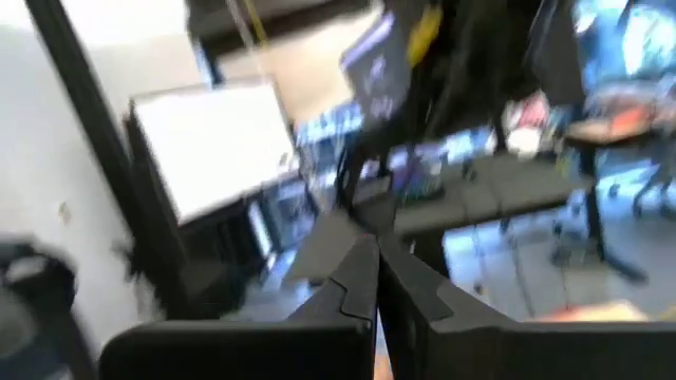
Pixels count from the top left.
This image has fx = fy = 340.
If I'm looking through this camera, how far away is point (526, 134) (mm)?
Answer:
Roughly 2598 mm.
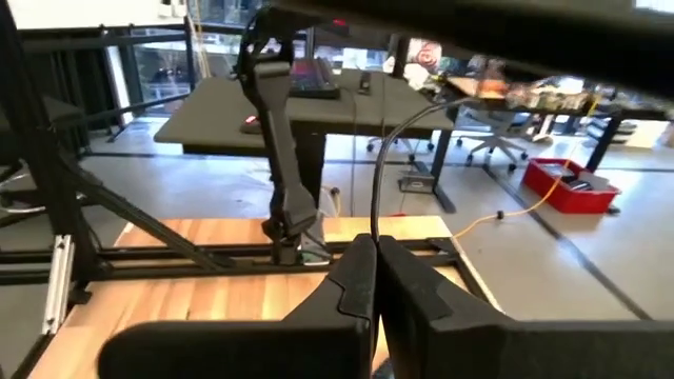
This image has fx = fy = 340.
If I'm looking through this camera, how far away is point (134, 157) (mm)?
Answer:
Roughly 2523 mm.
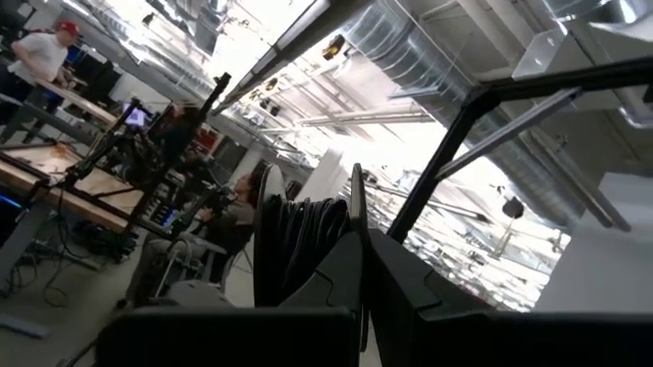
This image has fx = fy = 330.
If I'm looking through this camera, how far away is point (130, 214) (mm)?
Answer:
Roughly 1974 mm.
